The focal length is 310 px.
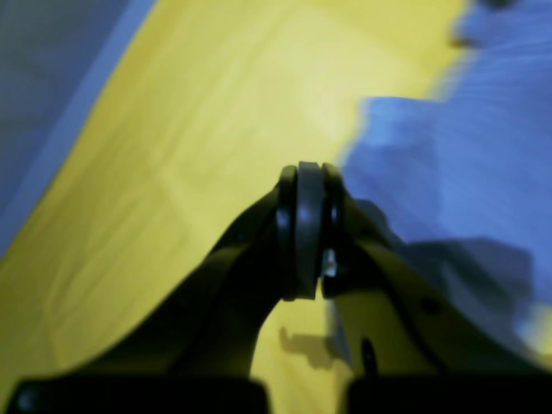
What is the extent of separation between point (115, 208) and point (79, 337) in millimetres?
157

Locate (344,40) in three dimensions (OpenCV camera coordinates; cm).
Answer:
(5.3, -12.7, 23.6)

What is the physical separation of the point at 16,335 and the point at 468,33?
62.6 cm

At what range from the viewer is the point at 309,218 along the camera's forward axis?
0.320 ft

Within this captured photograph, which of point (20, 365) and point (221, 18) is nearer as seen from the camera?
point (221, 18)

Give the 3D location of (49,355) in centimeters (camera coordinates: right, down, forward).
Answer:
(-28.3, 18.6, 41.3)

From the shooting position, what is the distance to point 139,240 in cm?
35.1

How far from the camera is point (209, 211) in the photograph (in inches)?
11.80

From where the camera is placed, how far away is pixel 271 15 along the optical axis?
279 mm

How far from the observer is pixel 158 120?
1.175 feet

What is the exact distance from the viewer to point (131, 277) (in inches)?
13.74

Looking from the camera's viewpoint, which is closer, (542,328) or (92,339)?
(542,328)

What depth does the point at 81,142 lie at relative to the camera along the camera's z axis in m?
0.444

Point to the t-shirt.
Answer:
(505,172)

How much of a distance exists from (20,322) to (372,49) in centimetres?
56.3

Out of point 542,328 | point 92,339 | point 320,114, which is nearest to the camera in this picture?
point 542,328

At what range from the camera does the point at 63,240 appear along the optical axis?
0.439m

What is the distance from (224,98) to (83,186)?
9.76 inches
